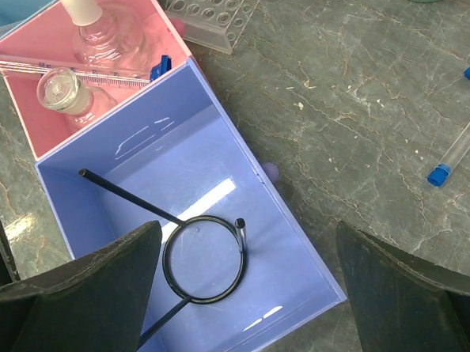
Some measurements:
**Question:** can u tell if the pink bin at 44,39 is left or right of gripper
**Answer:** left

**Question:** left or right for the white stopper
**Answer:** left

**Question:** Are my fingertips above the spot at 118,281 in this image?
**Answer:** yes

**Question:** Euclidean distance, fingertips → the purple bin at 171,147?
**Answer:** 20.5 cm

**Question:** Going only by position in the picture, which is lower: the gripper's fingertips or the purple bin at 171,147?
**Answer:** the gripper's fingertips

